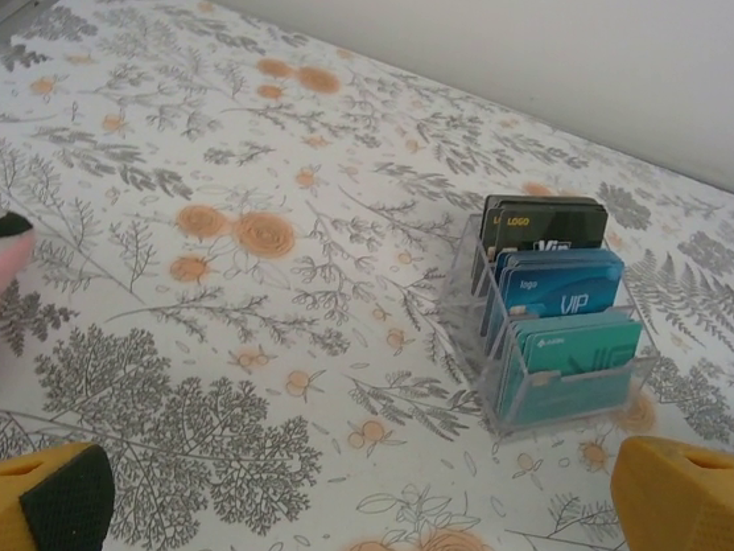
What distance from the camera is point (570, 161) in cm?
52.1

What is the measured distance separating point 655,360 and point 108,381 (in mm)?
355

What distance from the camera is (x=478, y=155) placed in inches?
18.68

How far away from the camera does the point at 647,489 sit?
0.280ft

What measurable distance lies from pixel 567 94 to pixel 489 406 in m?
0.441

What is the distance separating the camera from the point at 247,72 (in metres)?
0.444

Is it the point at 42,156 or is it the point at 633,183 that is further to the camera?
the point at 633,183

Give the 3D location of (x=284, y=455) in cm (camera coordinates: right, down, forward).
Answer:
(-4.1, 8.8, 25.3)

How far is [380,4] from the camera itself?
54.5cm

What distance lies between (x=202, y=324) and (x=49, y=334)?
75mm

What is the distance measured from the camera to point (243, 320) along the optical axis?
0.293m

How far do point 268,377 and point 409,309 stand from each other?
0.105 meters

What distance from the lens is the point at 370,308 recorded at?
12.86 inches

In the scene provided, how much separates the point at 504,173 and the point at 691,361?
210 mm

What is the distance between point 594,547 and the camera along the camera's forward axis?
10.87 inches

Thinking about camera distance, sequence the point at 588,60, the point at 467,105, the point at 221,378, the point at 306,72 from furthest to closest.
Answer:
the point at 588,60 > the point at 467,105 > the point at 306,72 > the point at 221,378

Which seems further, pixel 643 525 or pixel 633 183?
pixel 633 183

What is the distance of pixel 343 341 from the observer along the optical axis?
0.306 meters

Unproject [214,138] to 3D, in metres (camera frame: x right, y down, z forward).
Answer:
(-0.113, -0.102, 0.379)

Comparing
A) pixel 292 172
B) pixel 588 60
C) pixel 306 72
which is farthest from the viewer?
pixel 588 60

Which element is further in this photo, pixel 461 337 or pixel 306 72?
pixel 306 72

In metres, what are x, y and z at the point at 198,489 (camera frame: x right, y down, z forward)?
(-0.076, 0.097, 0.231)

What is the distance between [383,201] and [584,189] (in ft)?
0.720
